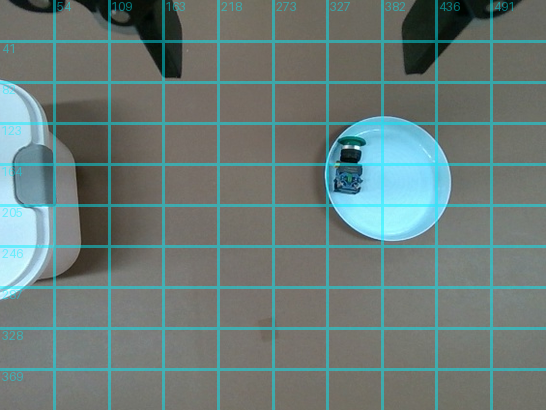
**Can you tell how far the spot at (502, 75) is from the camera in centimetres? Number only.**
60.1

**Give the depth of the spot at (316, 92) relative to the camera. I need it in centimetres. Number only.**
57.6

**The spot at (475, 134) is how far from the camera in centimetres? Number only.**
58.1

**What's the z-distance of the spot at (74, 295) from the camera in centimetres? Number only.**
50.3

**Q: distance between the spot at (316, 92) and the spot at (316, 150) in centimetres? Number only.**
9.2

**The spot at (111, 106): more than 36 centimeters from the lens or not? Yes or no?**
yes

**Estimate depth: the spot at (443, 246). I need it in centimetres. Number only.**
54.7

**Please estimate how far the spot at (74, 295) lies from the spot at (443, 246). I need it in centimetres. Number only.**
52.5

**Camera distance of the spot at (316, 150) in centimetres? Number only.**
56.1

